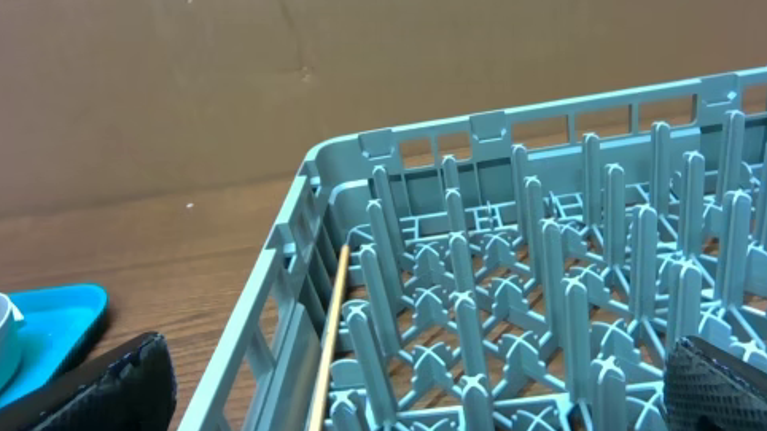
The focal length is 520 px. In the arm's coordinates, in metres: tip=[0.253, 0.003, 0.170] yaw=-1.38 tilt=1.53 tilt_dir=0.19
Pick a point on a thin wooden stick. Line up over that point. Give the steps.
Thin wooden stick: at (320, 392)
Where the gripper would land: below the image
Error right in the image ~ -0.084 m
Error up in the image ~ 0.138 m
Image right, in the arm's axes = (cos(yaw), sin(yaw)) = (cos(-1.38), sin(-1.38)) = (0.190, -0.982)
Image up, in the arm's axes = (-sin(yaw), cos(yaw)) = (0.982, 0.190)
Move = error right * image right + error up * image up = -0.084 * (0.190, -0.982) + 0.138 * (0.982, 0.190) = (0.120, 0.109) m
Goal = tip + move = (0.253, 0.003) + (0.120, 0.109) = (0.373, 0.112) m
Length of the move = sqrt(0.120**2 + 0.109**2) = 0.162 m
Lined up before the move (within 0.02 m)? 0.162 >= 0.02, so no
